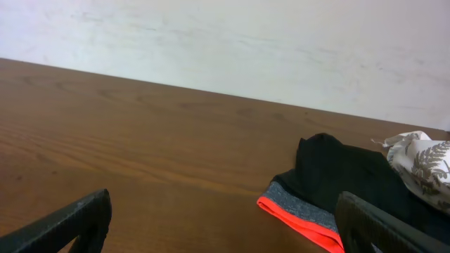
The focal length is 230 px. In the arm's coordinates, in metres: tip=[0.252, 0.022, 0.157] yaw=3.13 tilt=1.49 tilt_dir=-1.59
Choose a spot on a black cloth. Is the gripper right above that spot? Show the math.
Black cloth: pixel (338, 168)
Spot straight below the gripper: below the picture
Error right in the picture ≈ 0.192 m
Error up in the picture ≈ 0.217 m
Picture right, in the arm's axes = (cos(yaw), sin(yaw)) = (cos(3.13), sin(3.13)) = (-1.000, 0.012)
Picture up, in the arm's axes = (-sin(yaw), cos(yaw)) = (-0.012, -1.000)
Move = error right · picture right + error up · picture up = 0.192 · (-1.000, 0.012) + 0.217 · (-0.012, -1.000) = (-0.195, -0.215) m
Goal = tip + move = (0.252, 0.022) + (-0.195, -0.215) = (0.057, -0.193) m
Length of the move = √((-0.195)² + (-0.215)²) = 0.290 m
Lined up (within 0.02 m)? 0.290 ≥ 0.02, so no
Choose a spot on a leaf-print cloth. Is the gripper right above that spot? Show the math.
Leaf-print cloth: pixel (418, 154)
Spot straight below the gripper: below the picture
Error right in the picture ≈ 0.277 m
Error up in the picture ≈ 0.191 m
Picture right, in the arm's axes = (cos(yaw), sin(yaw)) = (cos(3.13), sin(3.13)) = (-1.000, 0.012)
Picture up, in the arm's axes = (-sin(yaw), cos(yaw)) = (-0.012, -1.000)
Move = error right · picture right + error up · picture up = 0.277 · (-1.000, 0.012) + 0.191 · (-0.012, -1.000) = (-0.279, -0.188) m
Goal = tip + move = (0.252, 0.022) + (-0.279, -0.188) = (-0.027, -0.166) m
Length of the move = √((-0.279)² + (-0.188)²) = 0.336 m
Lined up (within 0.02 m)? 0.336 ≥ 0.02, so no
